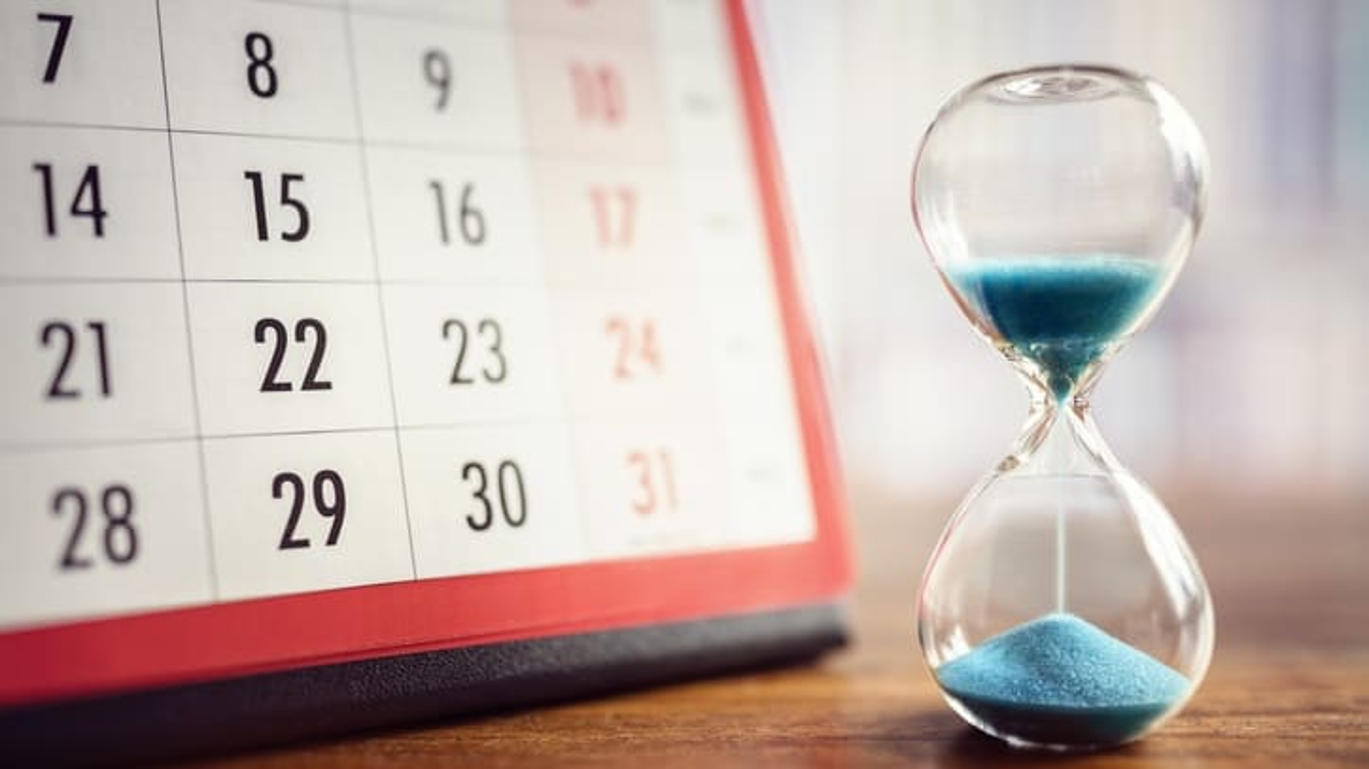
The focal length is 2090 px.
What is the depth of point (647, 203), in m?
0.333
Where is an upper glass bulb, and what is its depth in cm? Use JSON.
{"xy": [1061, 210], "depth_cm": 27.9}
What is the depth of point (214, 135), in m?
0.286
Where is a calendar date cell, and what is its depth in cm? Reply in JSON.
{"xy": [307, 512], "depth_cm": 28.2}
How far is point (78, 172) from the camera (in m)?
0.273
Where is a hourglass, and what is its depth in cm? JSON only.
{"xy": [1061, 305], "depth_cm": 27.3}
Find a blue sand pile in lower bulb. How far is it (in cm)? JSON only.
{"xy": [1063, 684], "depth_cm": 27.4}
